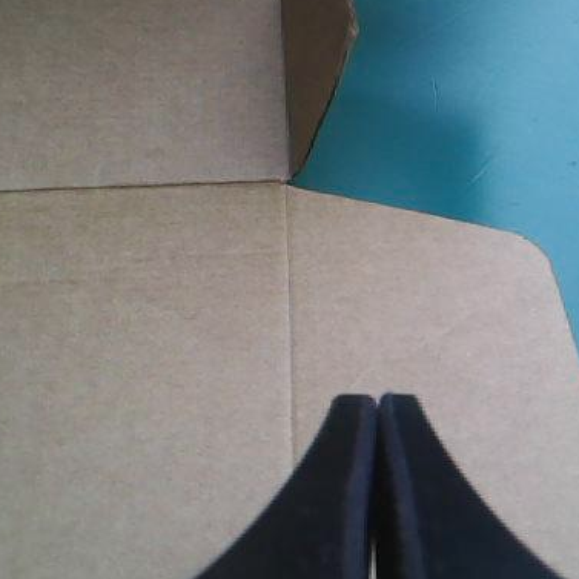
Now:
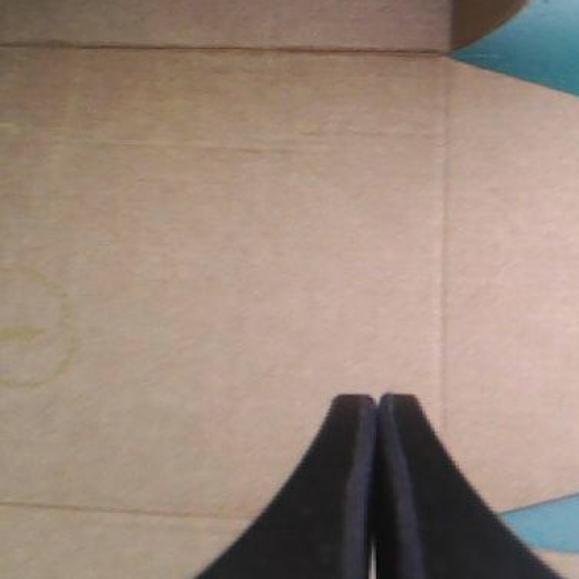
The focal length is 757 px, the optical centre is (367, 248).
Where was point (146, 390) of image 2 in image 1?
[50, 484]
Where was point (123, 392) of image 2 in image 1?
[21, 481]
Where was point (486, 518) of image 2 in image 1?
on the gripper
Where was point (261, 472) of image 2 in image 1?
out of view
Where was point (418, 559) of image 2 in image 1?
on the gripper
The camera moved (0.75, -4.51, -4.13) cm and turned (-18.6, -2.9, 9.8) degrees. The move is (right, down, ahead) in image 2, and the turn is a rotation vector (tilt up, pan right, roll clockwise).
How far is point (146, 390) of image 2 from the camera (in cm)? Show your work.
Match in image 1: (50, 484)
Lens distortion: small
With the camera's turn undone = (50, 484) rotated by (18.6, 2.9, -9.8) degrees = (131, 273)
Parallax in y = 273 - 390 = -117 px
Pixels from centre = 273 - 248 = 25 px
Depth = (focal length * move down - pixels from centre * move ahead) / parallax = (757 * (-4.51) - 25 * (-4.13)) / (-117) = (-3414.07 - (-103.25)) / (-117) = -3310.82 / (-117) = 28.3 cm
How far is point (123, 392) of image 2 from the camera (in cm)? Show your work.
Match in image 1: (21, 481)
Lens distortion: small
With the camera's turn undone = (21, 481) rotated by (18.6, 2.9, -9.8) degrees = (104, 275)
Parallax in y = 275 - 392 = -117 px
Pixels from centre = 275 - 248 = 27 px
Depth = (focal length * move down - pixels from centre * move ahead) / parallax = (757 * (-4.51) - 27 * (-4.13)) / (-117) = (-3414.07 - (-111.51)) / (-117) = -3302.56 / (-117) = 28.2 cm
